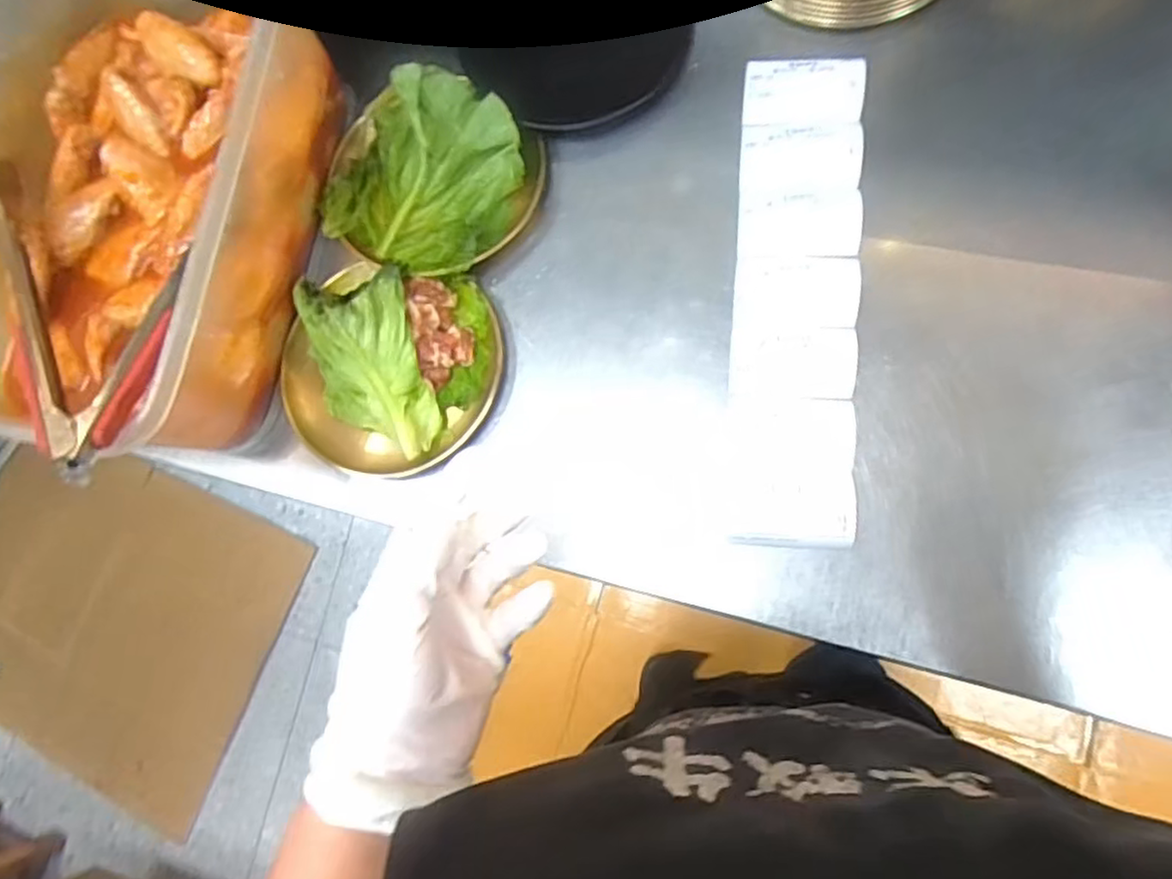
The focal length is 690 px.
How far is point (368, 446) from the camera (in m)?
0.46
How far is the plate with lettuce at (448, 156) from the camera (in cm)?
49.6
